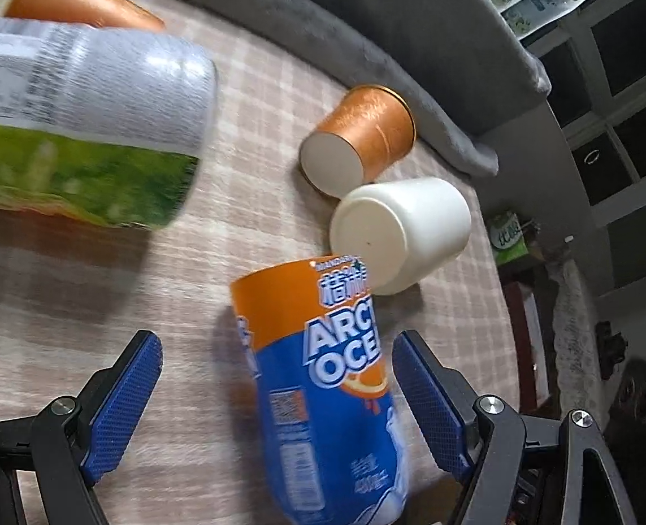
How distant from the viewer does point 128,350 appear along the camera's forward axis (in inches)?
3.77

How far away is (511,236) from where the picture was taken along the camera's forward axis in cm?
71.6

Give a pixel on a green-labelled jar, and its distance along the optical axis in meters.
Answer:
(81, 126), 0.081 meters

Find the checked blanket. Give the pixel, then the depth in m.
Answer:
(2,273), 0.099 m

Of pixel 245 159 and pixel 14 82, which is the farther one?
pixel 245 159

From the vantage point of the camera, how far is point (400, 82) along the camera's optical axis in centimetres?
35.5

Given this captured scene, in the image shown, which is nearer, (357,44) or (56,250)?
(56,250)

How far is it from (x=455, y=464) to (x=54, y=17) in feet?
0.729

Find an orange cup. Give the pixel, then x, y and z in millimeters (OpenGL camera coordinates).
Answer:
(364, 137), at (29, 82, -221)

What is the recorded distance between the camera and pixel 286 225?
222 millimetres

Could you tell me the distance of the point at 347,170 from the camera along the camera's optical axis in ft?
0.746

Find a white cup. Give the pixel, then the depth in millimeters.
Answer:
(403, 233), 195 millimeters

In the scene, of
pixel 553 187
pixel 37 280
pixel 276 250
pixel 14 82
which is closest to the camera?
pixel 14 82

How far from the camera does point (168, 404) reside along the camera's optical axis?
0.135 meters

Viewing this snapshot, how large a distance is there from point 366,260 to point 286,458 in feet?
0.423

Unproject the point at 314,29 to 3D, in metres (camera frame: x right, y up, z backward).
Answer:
(-0.001, 0.227, -0.286)

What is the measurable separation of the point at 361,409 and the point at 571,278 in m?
1.213

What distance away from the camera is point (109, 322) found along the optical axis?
0.129 metres

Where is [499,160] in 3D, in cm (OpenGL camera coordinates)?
(33.4, 18.1, -57.0)

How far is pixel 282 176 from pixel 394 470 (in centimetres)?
19.3

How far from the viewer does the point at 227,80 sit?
0.232 metres
